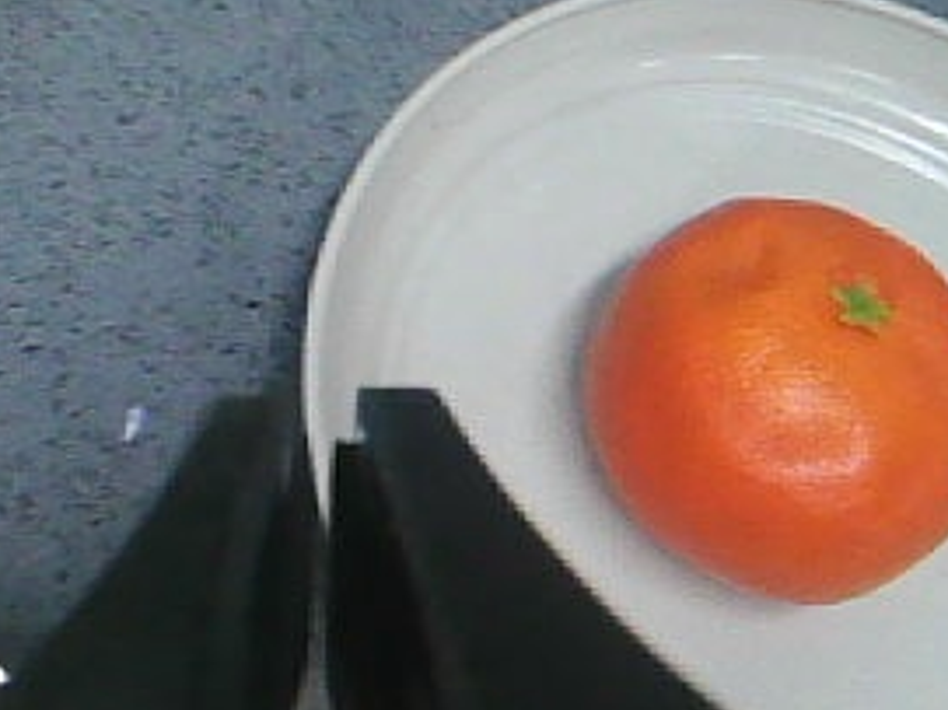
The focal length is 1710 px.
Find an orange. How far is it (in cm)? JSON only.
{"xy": [788, 375], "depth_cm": 28.6}
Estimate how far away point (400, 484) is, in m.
0.105
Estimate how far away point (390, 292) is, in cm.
33.8
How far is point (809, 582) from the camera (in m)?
0.294
